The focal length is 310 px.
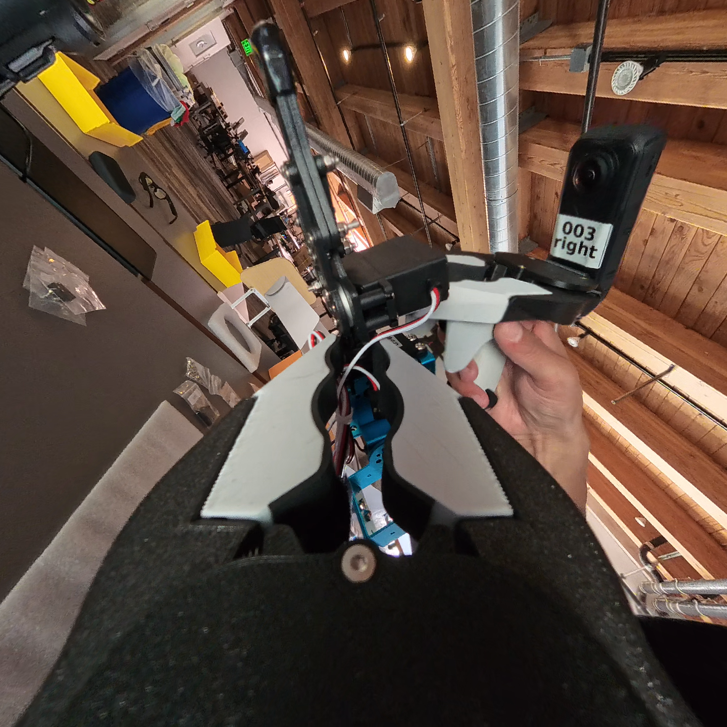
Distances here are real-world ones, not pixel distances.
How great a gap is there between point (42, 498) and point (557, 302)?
32.6cm

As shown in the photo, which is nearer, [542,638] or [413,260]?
[542,638]

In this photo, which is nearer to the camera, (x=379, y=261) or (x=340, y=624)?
(x=340, y=624)

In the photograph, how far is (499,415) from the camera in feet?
0.754

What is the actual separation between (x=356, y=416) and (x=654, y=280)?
3.251 meters

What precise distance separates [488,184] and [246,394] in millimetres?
2727

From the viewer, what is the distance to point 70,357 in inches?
10.16

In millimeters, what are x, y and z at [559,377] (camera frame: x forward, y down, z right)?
(193, 9, 123)

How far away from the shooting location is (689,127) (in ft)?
5.681

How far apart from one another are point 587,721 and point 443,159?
16.746 feet

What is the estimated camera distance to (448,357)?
0.616ft

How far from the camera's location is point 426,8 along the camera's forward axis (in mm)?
2080

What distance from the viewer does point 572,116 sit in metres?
2.288

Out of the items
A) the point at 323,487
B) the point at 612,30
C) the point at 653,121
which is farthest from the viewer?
the point at 653,121

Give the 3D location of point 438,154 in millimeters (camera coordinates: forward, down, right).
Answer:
(4218, -2852, 1032)

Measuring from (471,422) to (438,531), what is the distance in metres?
0.034

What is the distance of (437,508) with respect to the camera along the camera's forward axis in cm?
6.5

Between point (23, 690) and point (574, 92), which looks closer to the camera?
point (23, 690)

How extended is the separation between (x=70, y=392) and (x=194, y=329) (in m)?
0.247

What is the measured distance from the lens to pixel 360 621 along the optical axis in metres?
0.045

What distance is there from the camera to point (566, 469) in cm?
21.8

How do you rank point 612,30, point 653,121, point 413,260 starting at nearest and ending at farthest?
point 413,260
point 612,30
point 653,121

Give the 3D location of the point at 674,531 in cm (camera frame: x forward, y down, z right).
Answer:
(343.0, 188.6, 347.7)
